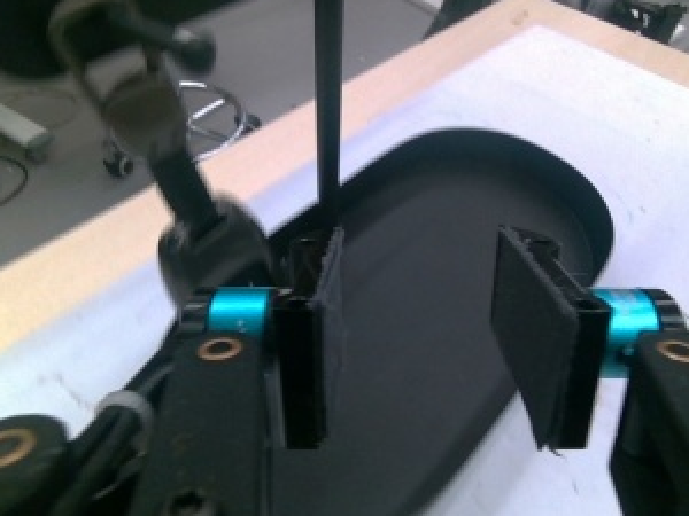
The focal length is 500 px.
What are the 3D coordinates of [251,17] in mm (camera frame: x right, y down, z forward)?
(-320, -840, 1764)

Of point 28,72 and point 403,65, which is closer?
point 28,72

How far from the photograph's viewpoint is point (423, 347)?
27.0 cm

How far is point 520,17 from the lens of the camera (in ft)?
1.841

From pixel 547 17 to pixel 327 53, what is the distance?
46.0 cm

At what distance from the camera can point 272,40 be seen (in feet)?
5.446

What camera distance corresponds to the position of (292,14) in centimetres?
178.2

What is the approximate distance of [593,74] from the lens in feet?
1.515

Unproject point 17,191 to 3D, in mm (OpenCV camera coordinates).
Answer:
(-749, -153, 1192)

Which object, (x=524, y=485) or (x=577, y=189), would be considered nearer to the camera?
(x=524, y=485)

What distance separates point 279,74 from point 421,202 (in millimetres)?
1318

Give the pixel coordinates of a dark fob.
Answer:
(210, 244)

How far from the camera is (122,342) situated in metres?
0.271

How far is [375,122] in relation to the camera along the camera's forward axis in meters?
0.404

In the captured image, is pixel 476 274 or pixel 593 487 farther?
pixel 476 274

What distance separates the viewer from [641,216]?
0.340m

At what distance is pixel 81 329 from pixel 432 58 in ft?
1.313

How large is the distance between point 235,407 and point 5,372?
0.838ft
